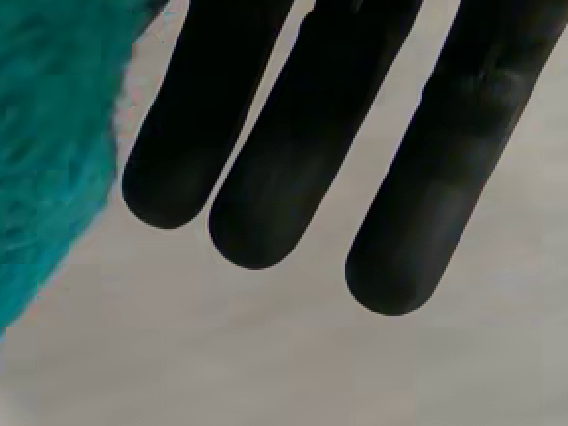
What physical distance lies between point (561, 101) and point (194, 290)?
0.938 feet

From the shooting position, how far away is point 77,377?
515mm

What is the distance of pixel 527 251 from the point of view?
0.566 meters

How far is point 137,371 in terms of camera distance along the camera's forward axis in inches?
20.50

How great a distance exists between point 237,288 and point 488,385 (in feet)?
0.602

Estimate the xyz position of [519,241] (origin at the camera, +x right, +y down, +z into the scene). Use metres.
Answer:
(0.159, 0.021, 0.566)

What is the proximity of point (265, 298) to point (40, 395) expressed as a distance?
169 millimetres

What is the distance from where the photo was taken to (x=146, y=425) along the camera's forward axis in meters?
0.517

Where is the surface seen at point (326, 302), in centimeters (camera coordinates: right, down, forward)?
(2.8, 6.2, 54.4)

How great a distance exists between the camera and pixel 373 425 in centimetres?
53.7

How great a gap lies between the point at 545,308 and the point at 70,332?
0.327 m

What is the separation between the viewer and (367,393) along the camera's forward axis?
539 mm

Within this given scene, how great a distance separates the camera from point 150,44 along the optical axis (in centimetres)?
55.1

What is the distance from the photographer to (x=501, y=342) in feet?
1.823

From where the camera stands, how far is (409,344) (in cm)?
54.8

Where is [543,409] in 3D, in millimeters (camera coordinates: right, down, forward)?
(175, 135, 553)
